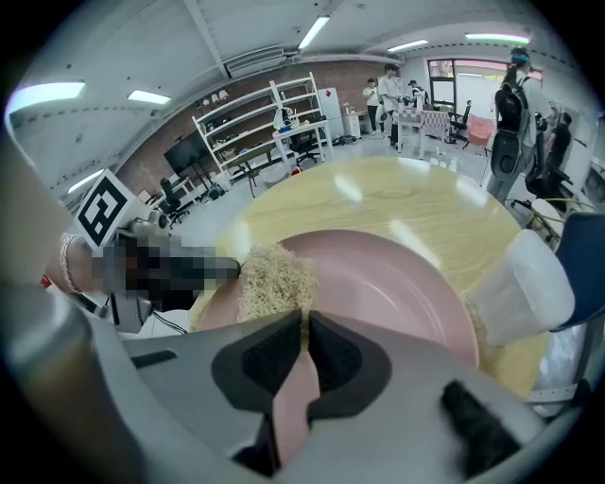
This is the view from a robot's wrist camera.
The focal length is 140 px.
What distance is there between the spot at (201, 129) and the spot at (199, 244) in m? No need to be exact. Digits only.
3.0
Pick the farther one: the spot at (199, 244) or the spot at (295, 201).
spot at (199, 244)
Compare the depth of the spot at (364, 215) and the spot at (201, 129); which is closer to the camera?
spot at (364, 215)
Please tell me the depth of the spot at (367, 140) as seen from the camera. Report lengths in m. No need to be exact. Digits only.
3.3
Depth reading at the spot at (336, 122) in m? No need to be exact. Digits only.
3.4
